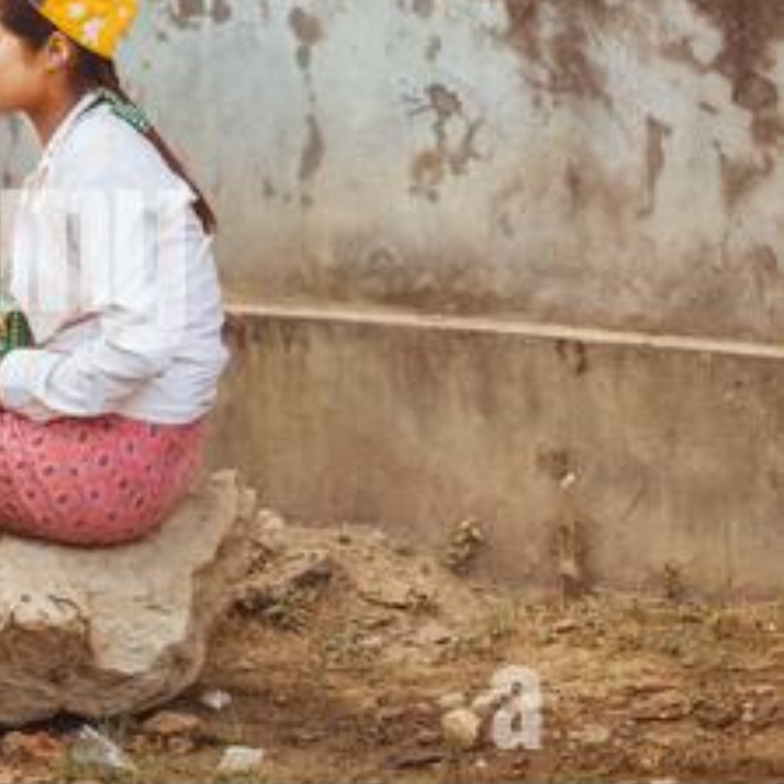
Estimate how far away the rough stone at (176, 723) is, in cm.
1085.8
